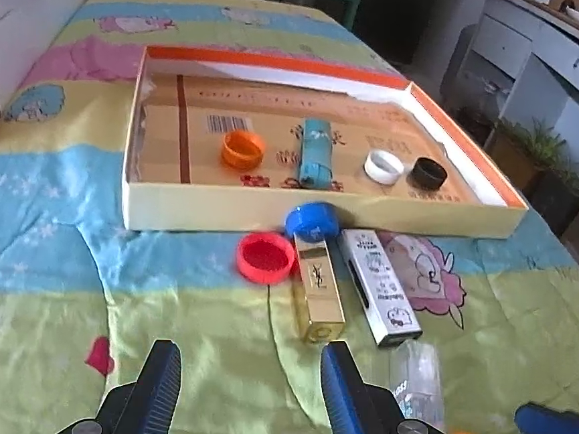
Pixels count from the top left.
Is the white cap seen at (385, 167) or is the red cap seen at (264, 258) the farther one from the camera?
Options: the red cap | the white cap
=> the white cap
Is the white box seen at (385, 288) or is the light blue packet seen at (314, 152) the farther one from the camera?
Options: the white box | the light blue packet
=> the light blue packet
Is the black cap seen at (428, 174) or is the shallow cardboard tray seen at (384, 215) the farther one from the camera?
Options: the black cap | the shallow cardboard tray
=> the black cap
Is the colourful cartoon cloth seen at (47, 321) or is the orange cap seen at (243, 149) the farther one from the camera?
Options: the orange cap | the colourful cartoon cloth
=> the orange cap
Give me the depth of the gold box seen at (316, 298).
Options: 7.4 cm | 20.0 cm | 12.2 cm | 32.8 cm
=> 20.0 cm
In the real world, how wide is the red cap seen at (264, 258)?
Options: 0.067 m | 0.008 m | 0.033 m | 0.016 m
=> 0.033 m
